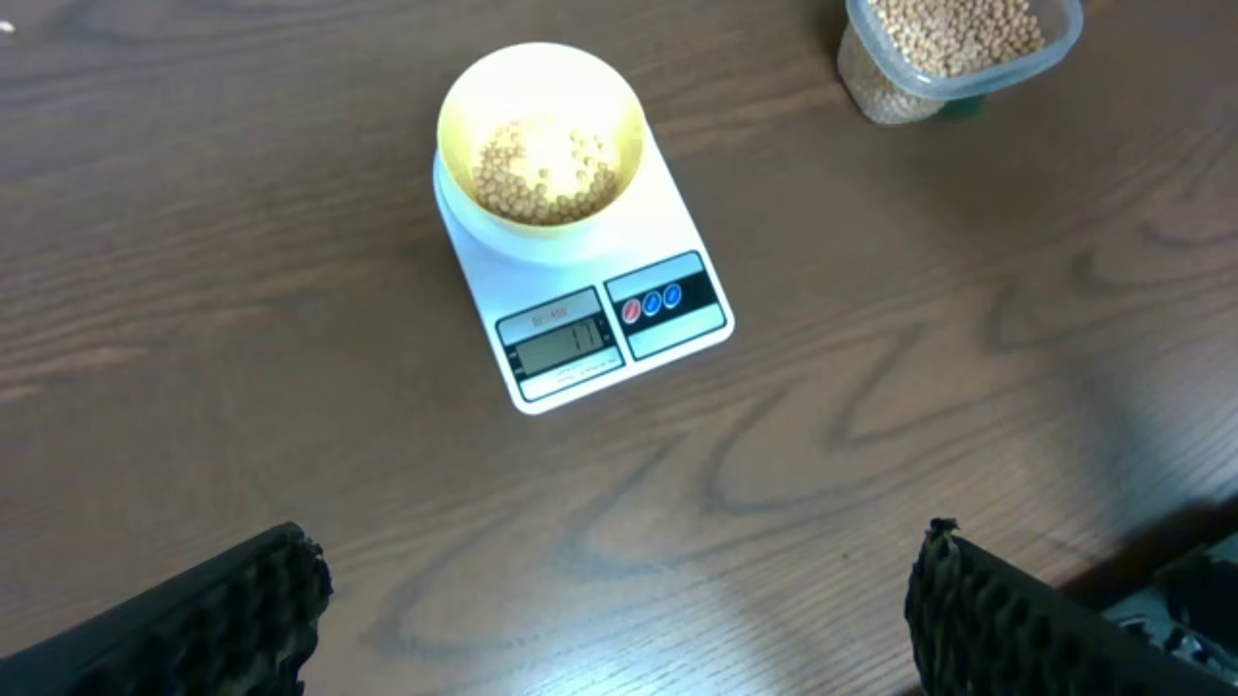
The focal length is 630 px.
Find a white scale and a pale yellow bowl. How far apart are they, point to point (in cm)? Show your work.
White scale: at (594, 319), depth ≈ 39.7 cm
Pale yellow bowl: at (544, 84), depth ≈ 38.2 cm
Gap in the image plane ≈ 14.6 cm
Depth gap = 39.7 - 38.2 = 1.5 cm
Straight-line distance = √(gap in the image plane² + depth gap²) = √(14.6² + 1.5²) = 14.7 cm
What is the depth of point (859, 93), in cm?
46.8
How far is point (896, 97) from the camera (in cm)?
44.4
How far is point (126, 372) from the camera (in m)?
0.38
